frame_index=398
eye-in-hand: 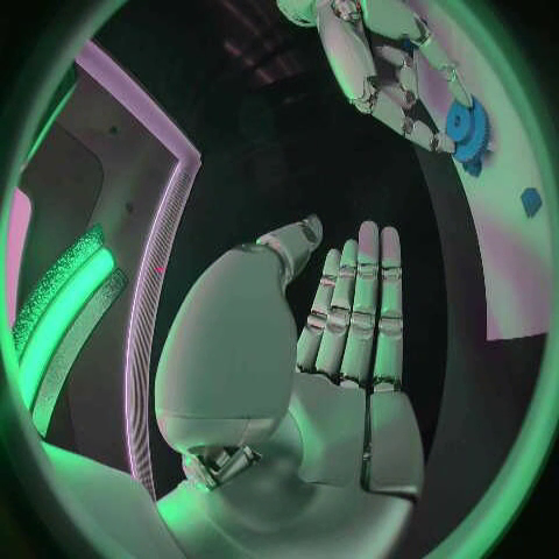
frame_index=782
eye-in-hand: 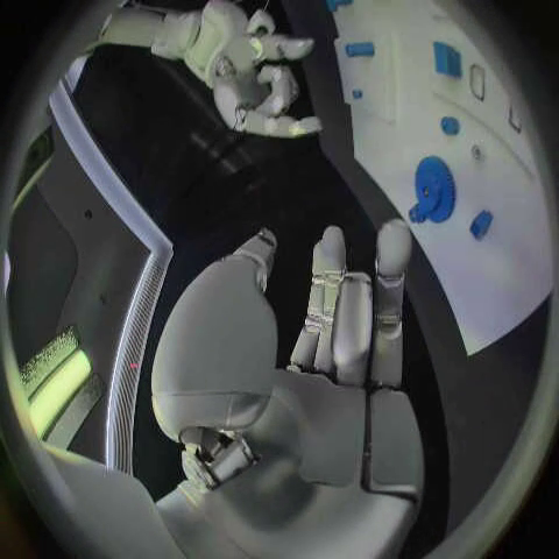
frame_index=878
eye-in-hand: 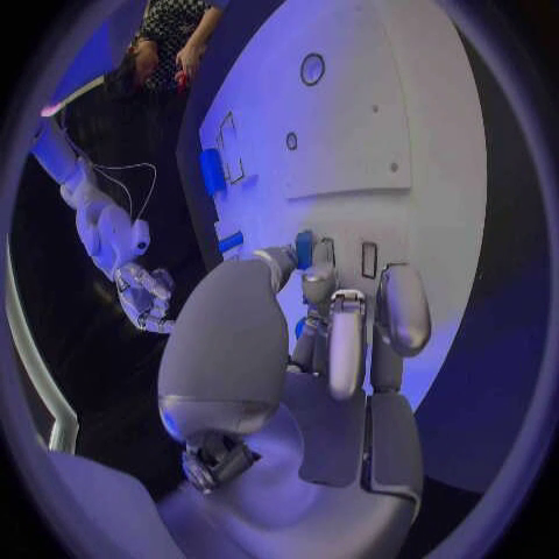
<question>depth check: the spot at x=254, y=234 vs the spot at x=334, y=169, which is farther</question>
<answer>The spot at x=254, y=234</answer>
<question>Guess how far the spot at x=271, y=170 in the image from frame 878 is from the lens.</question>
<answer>0.149 m</answer>
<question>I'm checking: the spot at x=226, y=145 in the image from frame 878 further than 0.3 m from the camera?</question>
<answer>No</answer>
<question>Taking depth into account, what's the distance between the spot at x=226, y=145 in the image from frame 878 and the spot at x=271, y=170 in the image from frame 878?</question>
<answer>0.080 m</answer>
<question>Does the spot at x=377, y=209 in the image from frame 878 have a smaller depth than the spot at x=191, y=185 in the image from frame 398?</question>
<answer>Yes</answer>
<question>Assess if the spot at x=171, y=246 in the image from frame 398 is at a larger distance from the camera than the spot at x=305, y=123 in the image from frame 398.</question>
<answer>Yes</answer>
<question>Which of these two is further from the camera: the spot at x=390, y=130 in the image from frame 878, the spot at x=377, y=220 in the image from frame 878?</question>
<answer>The spot at x=377, y=220 in the image from frame 878</answer>
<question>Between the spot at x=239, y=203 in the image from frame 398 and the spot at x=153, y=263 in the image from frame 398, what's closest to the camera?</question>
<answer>The spot at x=239, y=203 in the image from frame 398</answer>
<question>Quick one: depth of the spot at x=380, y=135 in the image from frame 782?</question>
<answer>0.185 m</answer>
